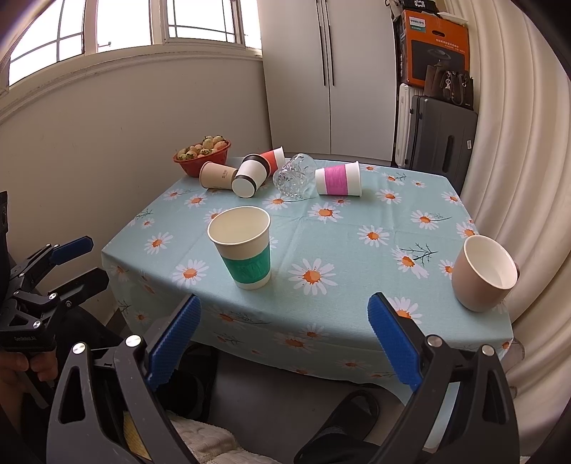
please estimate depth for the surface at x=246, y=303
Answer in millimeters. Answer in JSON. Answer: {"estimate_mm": 269}
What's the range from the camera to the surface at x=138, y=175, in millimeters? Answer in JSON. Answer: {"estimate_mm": 700}
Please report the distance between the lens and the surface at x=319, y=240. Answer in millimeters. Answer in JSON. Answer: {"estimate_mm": 349}
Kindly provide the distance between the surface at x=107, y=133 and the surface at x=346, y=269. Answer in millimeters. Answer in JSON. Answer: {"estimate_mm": 836}
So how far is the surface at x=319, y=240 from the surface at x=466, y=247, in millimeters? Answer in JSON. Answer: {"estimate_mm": 230}
